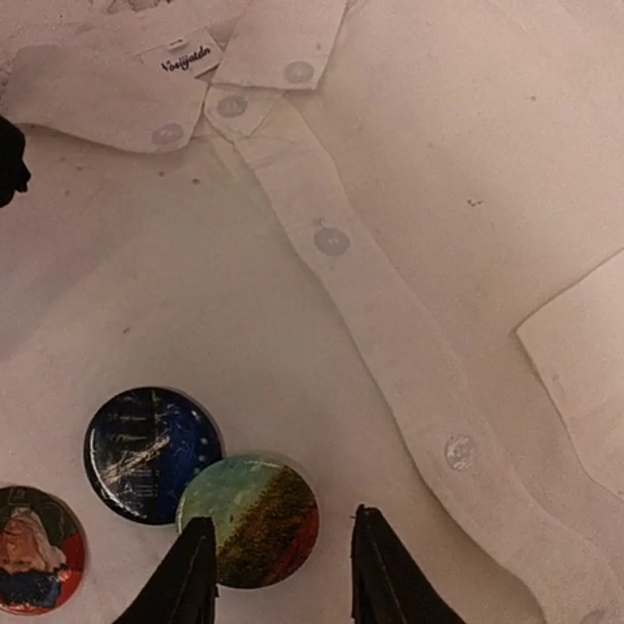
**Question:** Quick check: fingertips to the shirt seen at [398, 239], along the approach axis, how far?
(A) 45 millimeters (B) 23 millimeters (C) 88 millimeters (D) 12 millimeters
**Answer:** C

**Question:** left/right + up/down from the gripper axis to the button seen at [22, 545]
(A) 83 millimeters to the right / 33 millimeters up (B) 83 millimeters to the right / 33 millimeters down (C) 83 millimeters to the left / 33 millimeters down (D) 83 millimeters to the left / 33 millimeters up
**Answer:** C

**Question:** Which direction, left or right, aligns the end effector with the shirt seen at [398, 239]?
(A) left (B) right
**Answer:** B

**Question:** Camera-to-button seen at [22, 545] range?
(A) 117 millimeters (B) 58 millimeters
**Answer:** A

